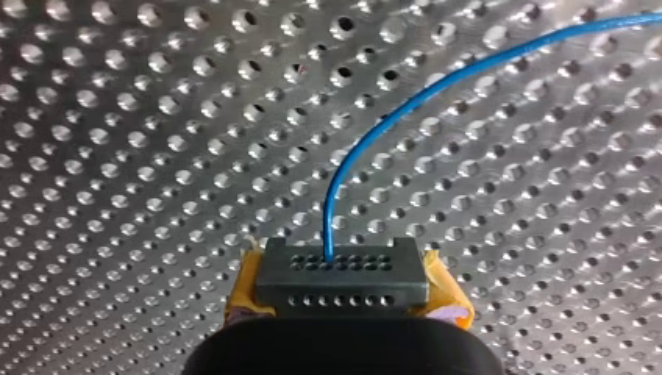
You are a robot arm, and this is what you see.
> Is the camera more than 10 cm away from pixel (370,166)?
Yes.
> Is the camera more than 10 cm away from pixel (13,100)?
Yes.
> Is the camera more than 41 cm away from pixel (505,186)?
No.
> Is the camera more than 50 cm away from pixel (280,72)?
No.
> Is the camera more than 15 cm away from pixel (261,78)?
Yes.
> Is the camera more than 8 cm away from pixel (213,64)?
Yes.
